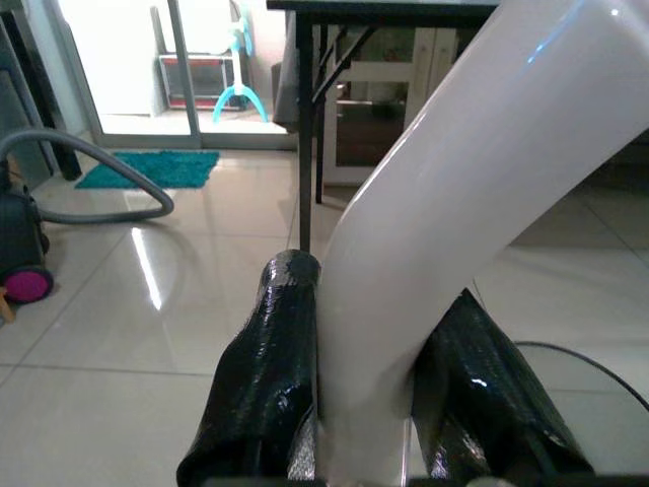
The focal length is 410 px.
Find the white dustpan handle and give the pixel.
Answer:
(455, 182)

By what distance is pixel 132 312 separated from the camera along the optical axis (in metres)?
0.933

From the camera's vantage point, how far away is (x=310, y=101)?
2.445 feet

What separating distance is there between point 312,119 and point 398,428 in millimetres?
733

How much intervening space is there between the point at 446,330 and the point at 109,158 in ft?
3.573

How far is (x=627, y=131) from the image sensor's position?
5.9cm

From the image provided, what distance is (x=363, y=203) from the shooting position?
0.062 m

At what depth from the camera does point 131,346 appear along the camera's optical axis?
86.4cm

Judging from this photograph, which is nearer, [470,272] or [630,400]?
[470,272]

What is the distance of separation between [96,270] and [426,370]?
45.40 inches

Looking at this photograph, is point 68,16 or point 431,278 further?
point 68,16

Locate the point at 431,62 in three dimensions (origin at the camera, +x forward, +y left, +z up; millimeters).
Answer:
(1106, -287, 472)

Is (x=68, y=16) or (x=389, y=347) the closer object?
(x=389, y=347)

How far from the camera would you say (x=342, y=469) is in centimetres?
7.8

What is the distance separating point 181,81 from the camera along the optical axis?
1.560m

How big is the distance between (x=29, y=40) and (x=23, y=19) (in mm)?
53

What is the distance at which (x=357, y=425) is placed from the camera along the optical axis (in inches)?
2.99

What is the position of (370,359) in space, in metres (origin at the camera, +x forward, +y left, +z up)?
(0.066, -0.007, -0.020)
